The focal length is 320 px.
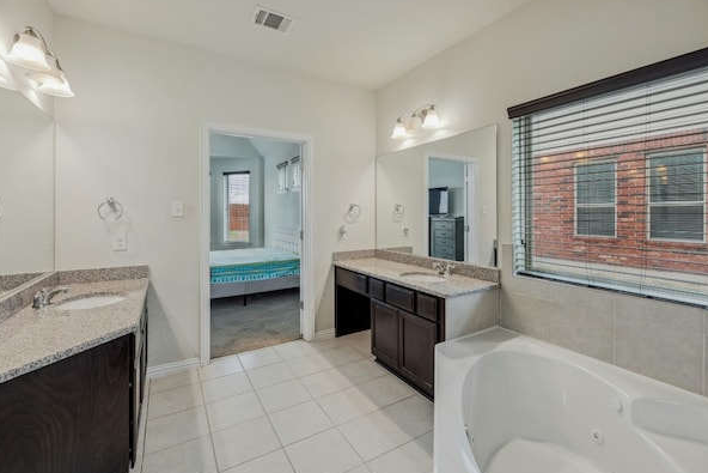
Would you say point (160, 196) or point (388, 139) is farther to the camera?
point (388, 139)

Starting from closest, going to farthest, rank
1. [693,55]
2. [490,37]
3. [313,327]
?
[693,55] < [490,37] < [313,327]

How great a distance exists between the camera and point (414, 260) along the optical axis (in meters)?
3.10

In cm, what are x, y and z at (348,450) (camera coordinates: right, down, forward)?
(-3, 116, 179)

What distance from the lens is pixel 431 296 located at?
85.1 inches

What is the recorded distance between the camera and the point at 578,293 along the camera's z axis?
185 centimetres

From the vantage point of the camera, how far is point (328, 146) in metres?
3.31

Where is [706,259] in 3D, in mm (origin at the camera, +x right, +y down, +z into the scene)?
(1575, 100, 1429)

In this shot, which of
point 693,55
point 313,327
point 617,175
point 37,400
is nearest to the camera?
point 37,400

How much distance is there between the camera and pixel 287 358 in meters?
2.92

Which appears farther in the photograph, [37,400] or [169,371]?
[169,371]

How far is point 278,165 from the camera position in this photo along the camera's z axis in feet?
18.8

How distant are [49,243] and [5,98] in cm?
97

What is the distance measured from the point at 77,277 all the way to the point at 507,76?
3323 millimetres

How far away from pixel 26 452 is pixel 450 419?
155 centimetres

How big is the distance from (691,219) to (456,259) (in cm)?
143

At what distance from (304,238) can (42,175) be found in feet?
6.35

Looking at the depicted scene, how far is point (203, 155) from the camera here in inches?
107

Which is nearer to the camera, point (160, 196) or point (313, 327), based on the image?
point (160, 196)

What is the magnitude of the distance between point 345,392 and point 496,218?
166cm

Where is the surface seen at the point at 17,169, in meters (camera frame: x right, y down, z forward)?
(-1.80, -0.36, 1.76)

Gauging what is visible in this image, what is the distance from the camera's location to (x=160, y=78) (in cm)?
256

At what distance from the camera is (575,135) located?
1888mm
